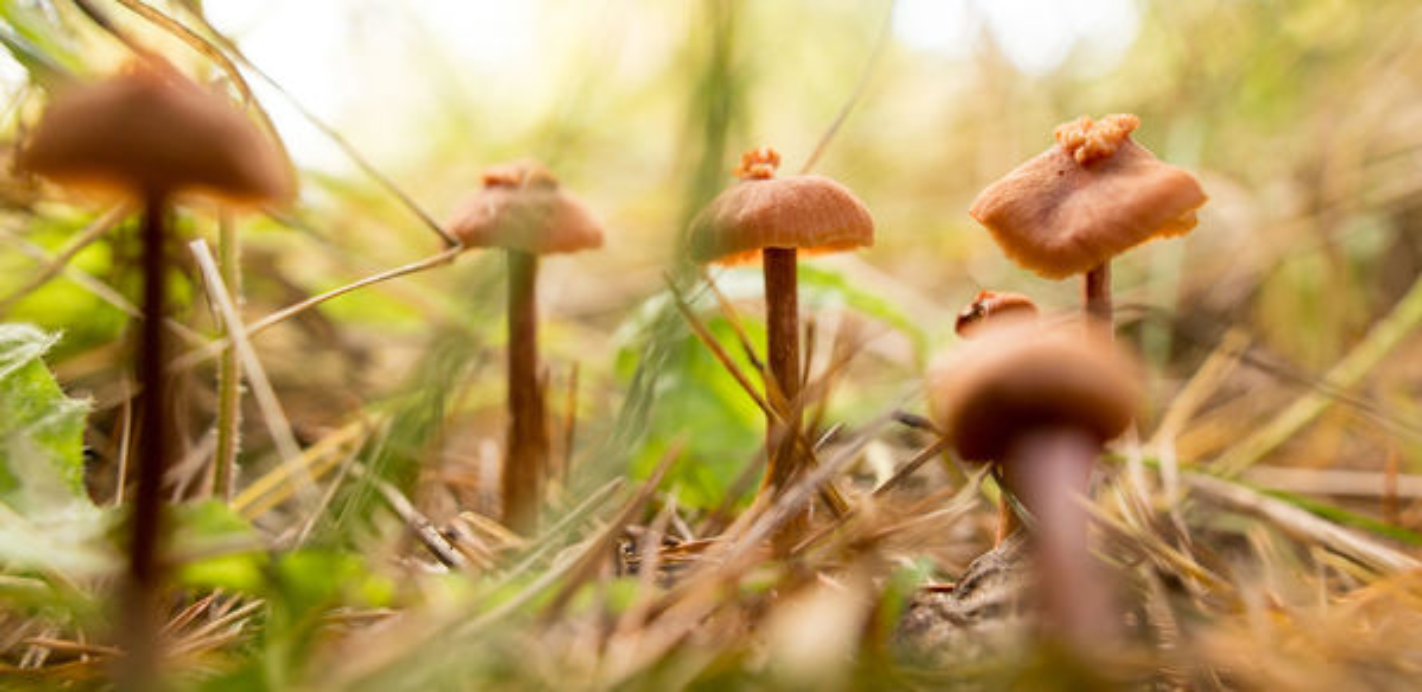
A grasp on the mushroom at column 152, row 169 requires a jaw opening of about 1.1 in.
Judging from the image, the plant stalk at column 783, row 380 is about 2.0 in long.
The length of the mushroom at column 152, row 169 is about 2.4 in.
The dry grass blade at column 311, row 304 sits 7.1 in from the camera.
